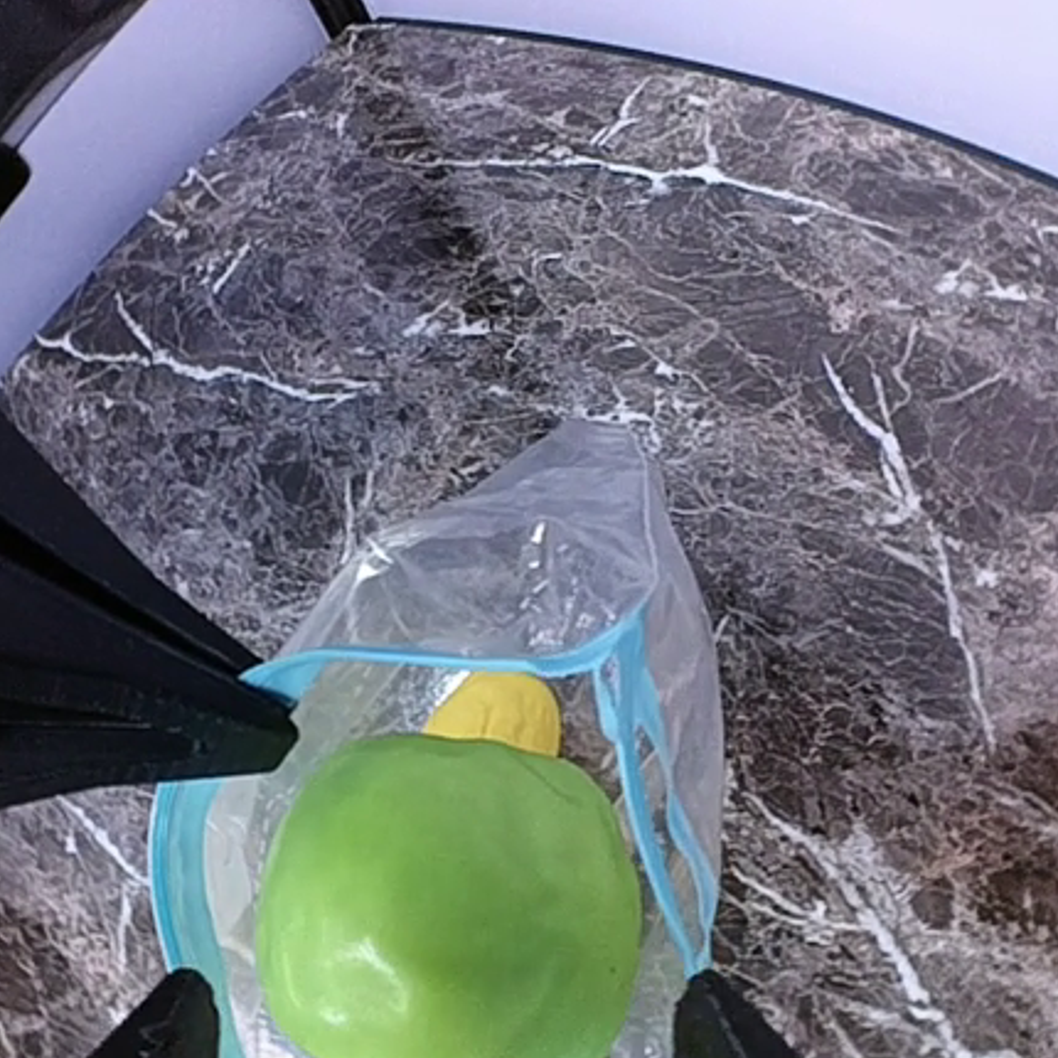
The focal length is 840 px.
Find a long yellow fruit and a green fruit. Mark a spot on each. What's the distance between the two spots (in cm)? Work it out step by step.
Long yellow fruit: pixel (508, 709), depth ≈ 24.7 cm
Green fruit: pixel (449, 938), depth ≈ 12.6 cm
Offset in the image plane ≈ 2.7 cm
Depth offset = 24.7 - 12.6 = 12.1 cm
Total distance = √(offset in the image plane² + depth offset²) = √(2.7² + 12.1²) = 12.4 cm
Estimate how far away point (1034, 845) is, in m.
0.222
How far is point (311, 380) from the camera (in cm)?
40.4
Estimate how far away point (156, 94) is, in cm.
52.1
